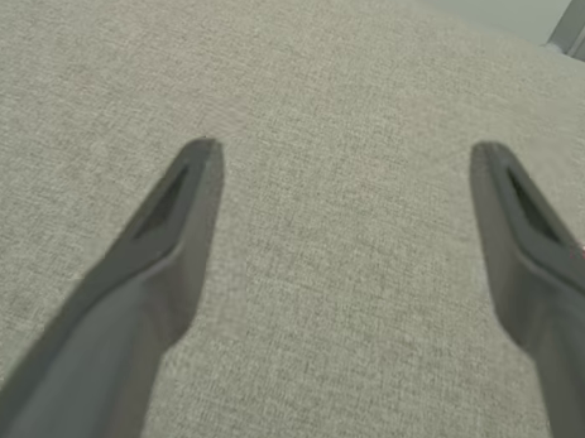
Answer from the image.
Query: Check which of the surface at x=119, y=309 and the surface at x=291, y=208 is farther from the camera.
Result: surface at x=291, y=208
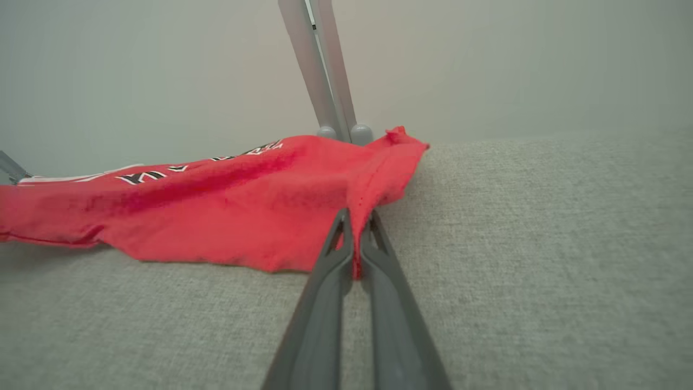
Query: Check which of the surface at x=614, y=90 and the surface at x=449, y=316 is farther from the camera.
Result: surface at x=614, y=90
